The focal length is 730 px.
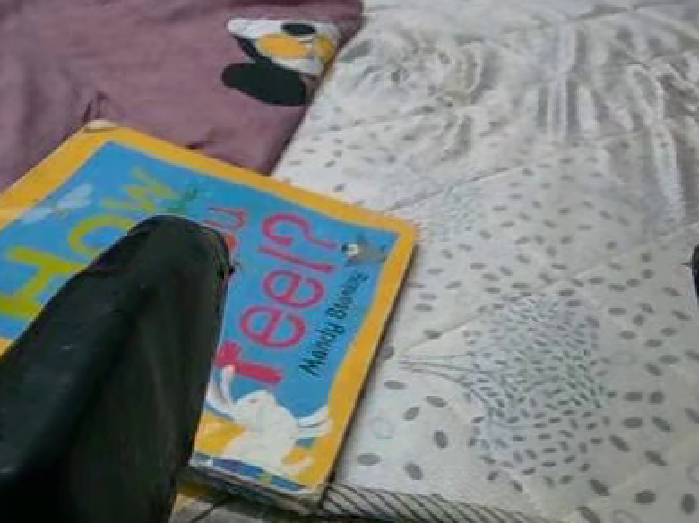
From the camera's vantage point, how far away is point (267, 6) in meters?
0.590

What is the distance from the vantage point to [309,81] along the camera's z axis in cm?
51.7

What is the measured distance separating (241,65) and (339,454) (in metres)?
0.311

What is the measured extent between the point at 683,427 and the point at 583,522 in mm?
67

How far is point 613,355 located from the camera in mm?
330

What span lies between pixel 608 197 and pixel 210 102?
255 millimetres

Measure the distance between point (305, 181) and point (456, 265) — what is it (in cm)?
11.2

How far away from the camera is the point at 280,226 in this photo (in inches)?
14.68

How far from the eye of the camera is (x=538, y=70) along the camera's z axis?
588mm

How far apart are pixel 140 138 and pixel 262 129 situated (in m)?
0.081

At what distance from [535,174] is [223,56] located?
0.231m

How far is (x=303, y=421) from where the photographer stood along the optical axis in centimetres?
28.6

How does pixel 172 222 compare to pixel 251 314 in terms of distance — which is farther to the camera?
pixel 251 314

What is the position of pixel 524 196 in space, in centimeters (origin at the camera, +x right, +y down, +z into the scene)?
(10.5, -4.0, 43.4)

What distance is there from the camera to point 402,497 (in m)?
0.273

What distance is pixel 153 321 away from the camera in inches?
3.01

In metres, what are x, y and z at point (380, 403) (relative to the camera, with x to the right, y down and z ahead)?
(0.013, 0.058, 0.307)

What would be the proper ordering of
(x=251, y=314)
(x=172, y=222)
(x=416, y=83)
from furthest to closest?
(x=416, y=83)
(x=251, y=314)
(x=172, y=222)

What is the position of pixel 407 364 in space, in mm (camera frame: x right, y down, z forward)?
(26, 44, 324)

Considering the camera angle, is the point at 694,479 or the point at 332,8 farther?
the point at 332,8

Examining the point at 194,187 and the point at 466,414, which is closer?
the point at 466,414

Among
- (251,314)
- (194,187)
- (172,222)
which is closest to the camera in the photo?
(172,222)

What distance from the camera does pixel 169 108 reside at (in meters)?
0.455
